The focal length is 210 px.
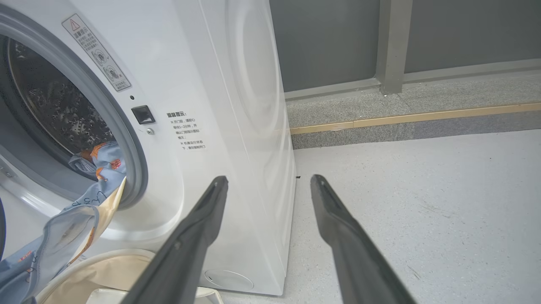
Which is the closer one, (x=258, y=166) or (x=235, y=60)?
(x=235, y=60)

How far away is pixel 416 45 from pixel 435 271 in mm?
919

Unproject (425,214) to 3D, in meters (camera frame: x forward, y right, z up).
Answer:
(0.597, 0.459, -0.186)

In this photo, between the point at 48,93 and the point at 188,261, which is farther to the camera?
the point at 48,93

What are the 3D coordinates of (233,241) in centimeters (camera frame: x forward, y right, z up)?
(35.4, -6.1, -15.5)

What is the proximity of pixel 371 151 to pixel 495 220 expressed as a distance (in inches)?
17.37

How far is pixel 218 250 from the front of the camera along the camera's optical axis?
37.9cm

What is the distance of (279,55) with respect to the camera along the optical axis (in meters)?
1.012

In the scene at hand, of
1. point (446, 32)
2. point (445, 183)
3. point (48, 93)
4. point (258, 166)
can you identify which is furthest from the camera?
point (446, 32)

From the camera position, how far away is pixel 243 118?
302 mm

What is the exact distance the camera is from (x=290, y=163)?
690mm

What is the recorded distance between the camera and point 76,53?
224mm

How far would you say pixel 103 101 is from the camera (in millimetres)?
253

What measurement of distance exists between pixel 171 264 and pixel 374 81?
1.164 metres

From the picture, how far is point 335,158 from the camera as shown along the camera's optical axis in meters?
0.894

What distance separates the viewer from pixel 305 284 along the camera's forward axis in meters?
0.510

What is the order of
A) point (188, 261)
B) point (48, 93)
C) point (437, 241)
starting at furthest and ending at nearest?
point (437, 241) → point (48, 93) → point (188, 261)

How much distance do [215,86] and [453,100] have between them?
41.66 inches

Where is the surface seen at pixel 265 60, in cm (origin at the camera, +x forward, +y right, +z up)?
(43.9, -0.9, 19.3)

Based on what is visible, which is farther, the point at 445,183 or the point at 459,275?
the point at 445,183

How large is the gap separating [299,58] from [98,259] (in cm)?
104.6

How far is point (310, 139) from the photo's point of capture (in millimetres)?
965

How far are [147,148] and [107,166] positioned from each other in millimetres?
146
